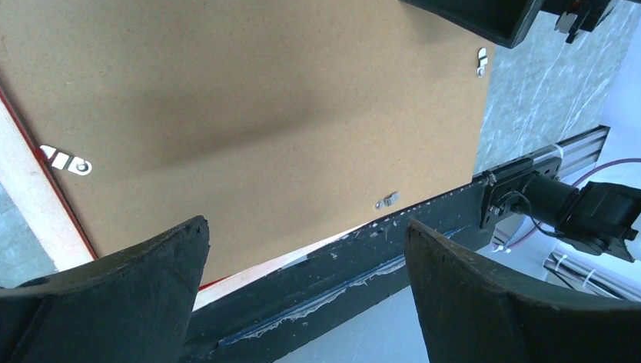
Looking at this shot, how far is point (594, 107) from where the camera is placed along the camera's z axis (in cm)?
55.4

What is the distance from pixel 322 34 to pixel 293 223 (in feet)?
0.435

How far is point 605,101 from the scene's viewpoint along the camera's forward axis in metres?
0.571

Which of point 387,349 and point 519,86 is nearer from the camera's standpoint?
point 519,86

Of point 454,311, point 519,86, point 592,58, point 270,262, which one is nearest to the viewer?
point 454,311

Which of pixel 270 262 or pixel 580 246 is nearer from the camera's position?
pixel 270 262

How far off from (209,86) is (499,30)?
153 mm

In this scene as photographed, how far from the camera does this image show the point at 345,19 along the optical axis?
0.203 metres

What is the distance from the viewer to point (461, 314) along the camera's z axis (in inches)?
3.47

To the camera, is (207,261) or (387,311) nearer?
(207,261)

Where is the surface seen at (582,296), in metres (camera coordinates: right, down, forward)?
(0.053, 0.023, 0.067)

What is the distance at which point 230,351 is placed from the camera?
11.23 inches

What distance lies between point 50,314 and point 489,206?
48.1cm

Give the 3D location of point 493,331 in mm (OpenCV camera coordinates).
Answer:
(38, 33, 72)

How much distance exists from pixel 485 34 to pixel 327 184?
0.444 feet

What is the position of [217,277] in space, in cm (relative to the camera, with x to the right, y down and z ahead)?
(-7.4, 6.9, 23.7)

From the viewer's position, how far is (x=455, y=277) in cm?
9.3

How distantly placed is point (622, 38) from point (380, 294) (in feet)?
1.774

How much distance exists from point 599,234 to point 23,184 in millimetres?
532

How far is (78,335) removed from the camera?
2.67 inches

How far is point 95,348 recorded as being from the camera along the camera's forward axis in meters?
0.073

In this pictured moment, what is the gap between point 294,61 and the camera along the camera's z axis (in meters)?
0.203

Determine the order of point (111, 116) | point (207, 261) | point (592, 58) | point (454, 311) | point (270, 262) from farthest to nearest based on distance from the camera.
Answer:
point (592, 58)
point (270, 262)
point (207, 261)
point (111, 116)
point (454, 311)
